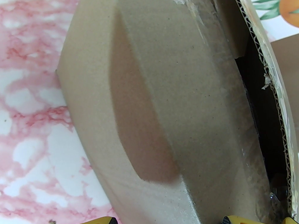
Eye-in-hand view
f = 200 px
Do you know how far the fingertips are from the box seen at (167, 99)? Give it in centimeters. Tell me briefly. Right now, the box seen at (167, 99) is 5.9 cm from the gripper tips.
